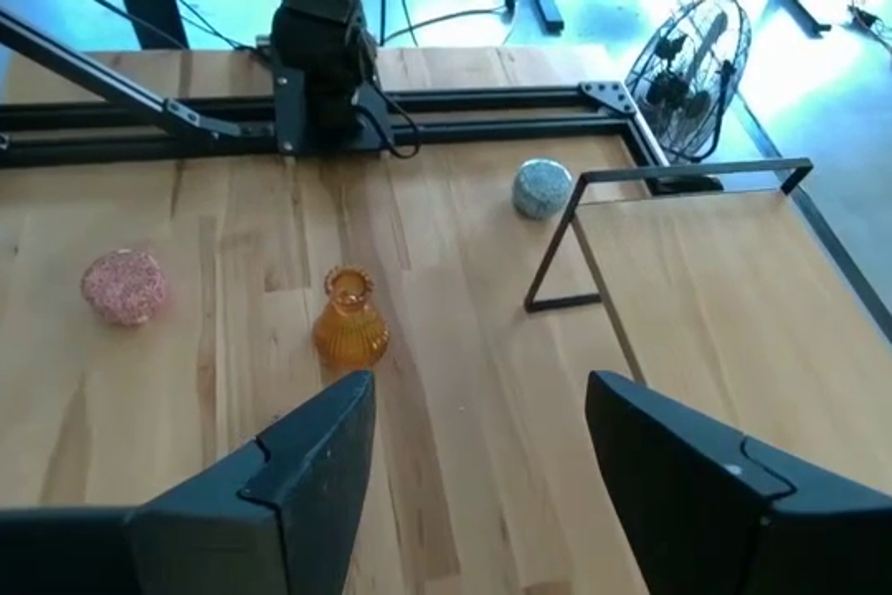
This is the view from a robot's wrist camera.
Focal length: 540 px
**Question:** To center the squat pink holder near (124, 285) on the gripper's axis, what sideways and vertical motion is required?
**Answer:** 27.7 cm left and 9.2 cm down.

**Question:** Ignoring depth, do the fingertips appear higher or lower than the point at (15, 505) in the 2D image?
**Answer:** Higher.

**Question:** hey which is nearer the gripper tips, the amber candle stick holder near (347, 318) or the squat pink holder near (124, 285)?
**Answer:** The amber candle stick holder.

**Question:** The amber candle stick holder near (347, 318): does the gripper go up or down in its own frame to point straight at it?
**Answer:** Down.

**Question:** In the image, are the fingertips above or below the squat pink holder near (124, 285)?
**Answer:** Below.

